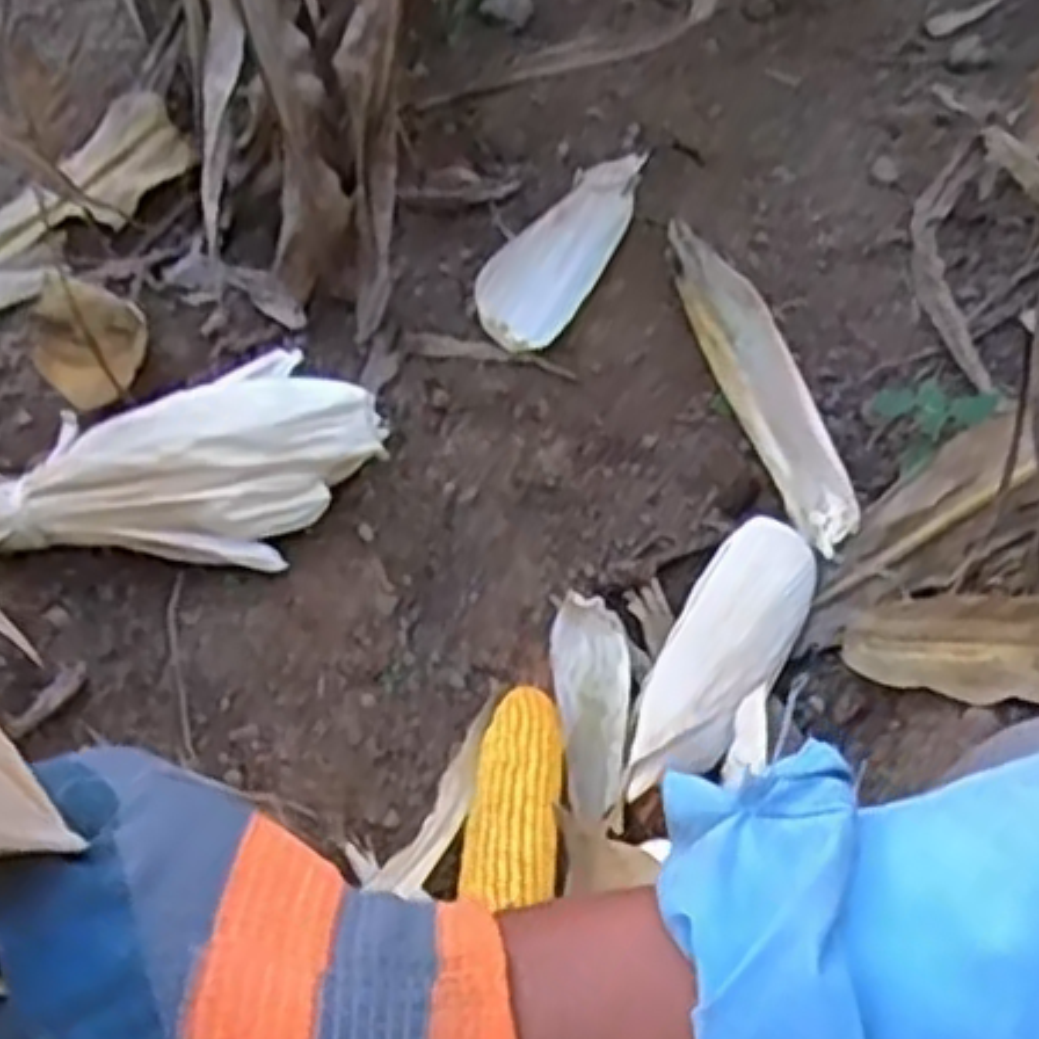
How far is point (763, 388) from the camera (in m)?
0.881
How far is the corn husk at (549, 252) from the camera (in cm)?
91.0
